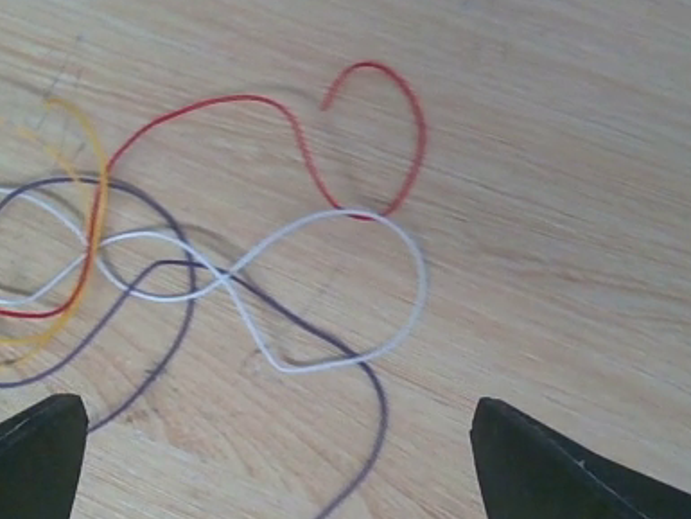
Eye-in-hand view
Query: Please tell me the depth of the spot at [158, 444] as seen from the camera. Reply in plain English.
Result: The spot at [158, 444] sits 28.4 cm from the camera.
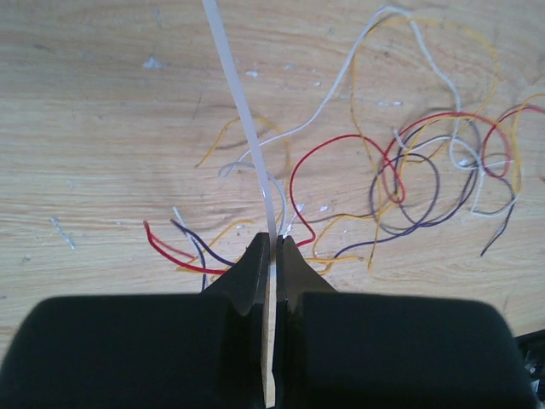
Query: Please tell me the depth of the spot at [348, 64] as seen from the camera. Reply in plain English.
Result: The spot at [348, 64] sits 25.9 cm from the camera.
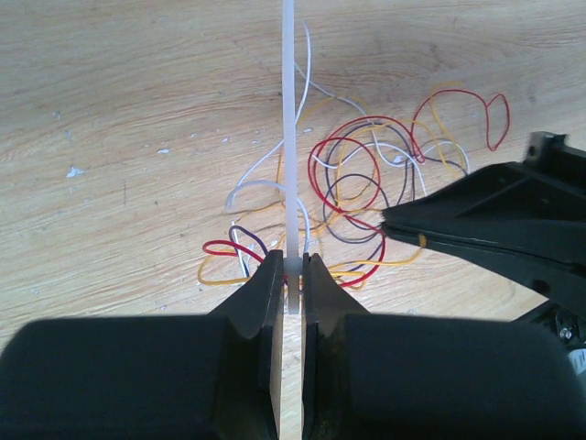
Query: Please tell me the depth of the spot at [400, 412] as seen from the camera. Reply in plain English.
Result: The spot at [400, 412] sits 3.0 cm from the camera.
